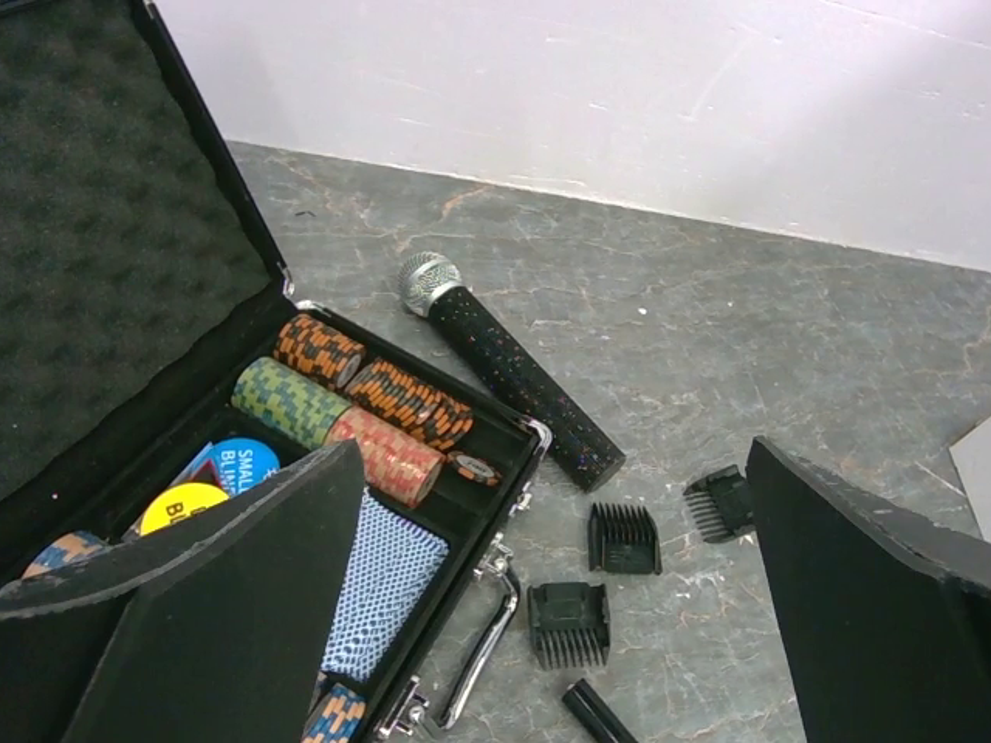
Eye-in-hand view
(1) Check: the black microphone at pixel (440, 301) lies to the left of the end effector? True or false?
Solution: true
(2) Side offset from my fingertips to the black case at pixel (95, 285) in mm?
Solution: 256 mm left
